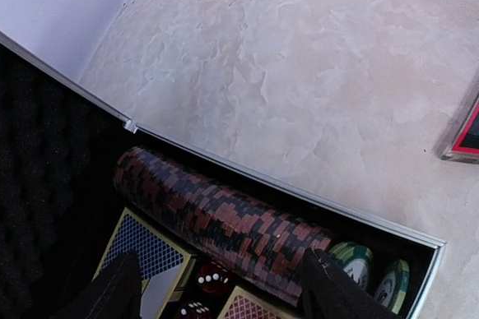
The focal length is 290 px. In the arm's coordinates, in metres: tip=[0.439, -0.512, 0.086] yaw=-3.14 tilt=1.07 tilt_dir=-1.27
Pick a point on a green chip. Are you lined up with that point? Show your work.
Green chip: at (390, 293)
Spot straight below the gripper: (252, 266)
Offset right in the image ≈ 0.057 m
Offset up in the image ≈ -0.020 m
Image right, in the arm's axes = (cos(yaw), sin(yaw)) = (cos(-3.14), sin(-3.14)) = (-1.000, -0.002)
Image up, in the arm's axes = (-sin(yaw), cos(yaw)) = (0.002, -1.000)
Move = offset right × image right + offset up × image up = 0.057 × (-1.000, -0.002) + (-0.020) × (0.002, -1.000) = (-0.057, 0.020) m
New position = tip + move = (0.439, -0.512) + (-0.057, 0.020) = (0.382, -0.492) m
Distance to move = √((-0.057)² + 0.020²) = 0.060 m
Lined up (within 0.02 m)? 0.060 ≥ 0.02, so no
